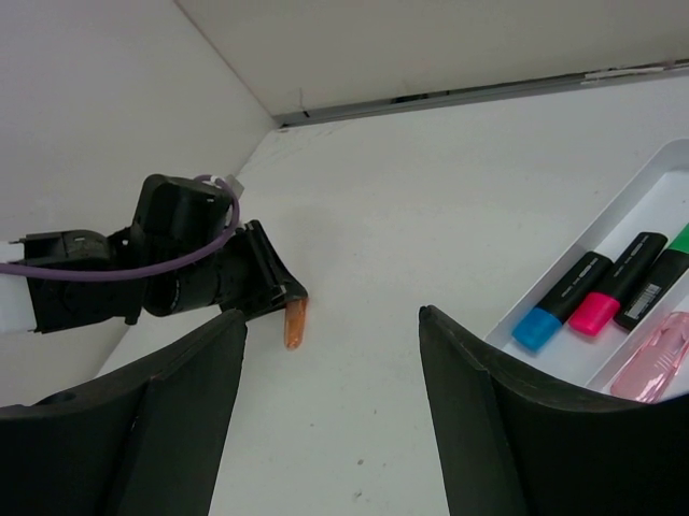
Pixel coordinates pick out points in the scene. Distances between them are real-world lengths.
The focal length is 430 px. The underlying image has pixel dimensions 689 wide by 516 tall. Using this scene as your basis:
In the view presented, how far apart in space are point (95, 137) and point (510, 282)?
0.658 meters

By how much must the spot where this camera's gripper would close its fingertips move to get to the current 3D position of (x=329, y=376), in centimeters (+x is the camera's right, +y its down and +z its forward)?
(-1.3, 10.5, 30.8)

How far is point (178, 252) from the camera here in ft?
1.187

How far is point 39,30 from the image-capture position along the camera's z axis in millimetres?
605

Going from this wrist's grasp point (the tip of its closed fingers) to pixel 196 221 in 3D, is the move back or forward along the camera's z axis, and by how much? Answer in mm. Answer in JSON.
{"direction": "forward", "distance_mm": 209}

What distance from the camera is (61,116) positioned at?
2.090ft

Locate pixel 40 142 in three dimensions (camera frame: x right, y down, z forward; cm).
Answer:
(-45.3, -17.6, 62.2)

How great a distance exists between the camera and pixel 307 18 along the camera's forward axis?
2.158 feet

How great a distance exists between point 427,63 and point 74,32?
0.536m

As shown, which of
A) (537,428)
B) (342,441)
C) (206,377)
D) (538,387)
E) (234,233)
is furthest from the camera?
(234,233)

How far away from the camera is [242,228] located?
1.506 feet

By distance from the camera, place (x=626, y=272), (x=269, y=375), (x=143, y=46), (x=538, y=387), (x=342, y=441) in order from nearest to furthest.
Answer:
1. (x=538, y=387)
2. (x=626, y=272)
3. (x=342, y=441)
4. (x=269, y=375)
5. (x=143, y=46)

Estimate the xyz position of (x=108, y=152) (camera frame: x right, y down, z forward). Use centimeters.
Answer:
(-39.0, -17.9, 69.0)

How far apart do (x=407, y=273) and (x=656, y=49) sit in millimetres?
380

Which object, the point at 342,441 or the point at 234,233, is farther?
the point at 234,233

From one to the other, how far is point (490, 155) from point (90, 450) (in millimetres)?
536

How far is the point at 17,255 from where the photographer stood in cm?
30.4

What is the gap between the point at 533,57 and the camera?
1.809 ft

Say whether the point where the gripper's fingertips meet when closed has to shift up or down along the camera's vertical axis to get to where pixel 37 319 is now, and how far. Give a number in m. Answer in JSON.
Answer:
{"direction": "down", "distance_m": 0.023}

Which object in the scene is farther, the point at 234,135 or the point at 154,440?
the point at 234,135

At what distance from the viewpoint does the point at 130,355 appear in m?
0.690

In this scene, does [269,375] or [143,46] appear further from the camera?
[143,46]

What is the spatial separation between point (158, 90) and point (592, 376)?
0.768 metres

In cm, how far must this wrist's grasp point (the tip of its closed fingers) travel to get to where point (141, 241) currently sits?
25.8

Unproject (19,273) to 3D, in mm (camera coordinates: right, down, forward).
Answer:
(-222, 8, 286)

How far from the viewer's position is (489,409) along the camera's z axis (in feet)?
0.250

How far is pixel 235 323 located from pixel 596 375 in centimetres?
27.7
